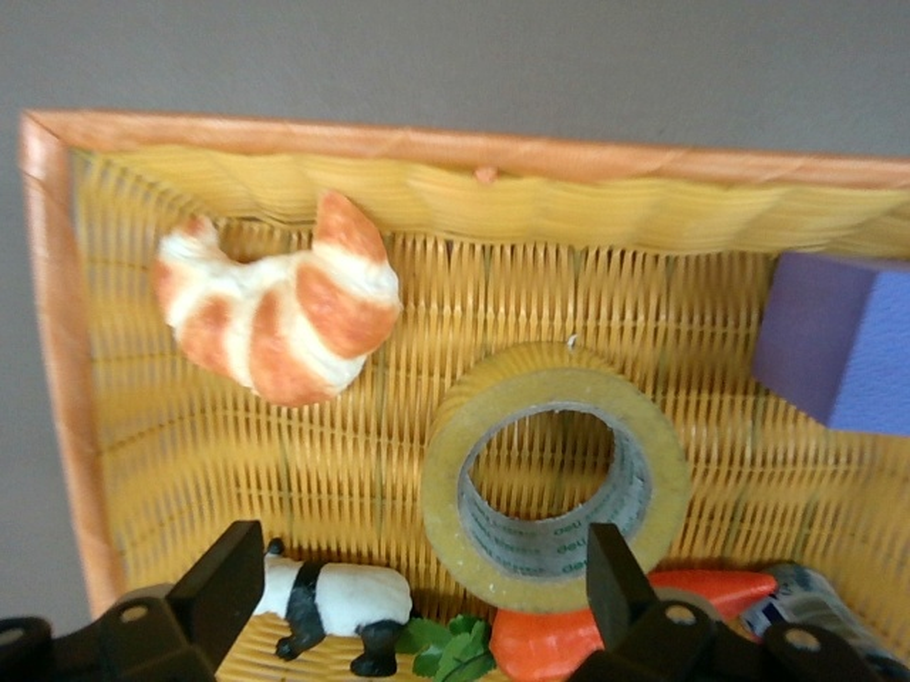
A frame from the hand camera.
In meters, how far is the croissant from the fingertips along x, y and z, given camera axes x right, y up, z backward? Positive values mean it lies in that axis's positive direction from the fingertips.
(-0.056, 0.070, -0.050)
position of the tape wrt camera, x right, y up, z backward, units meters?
(0.027, -0.099, -0.249)
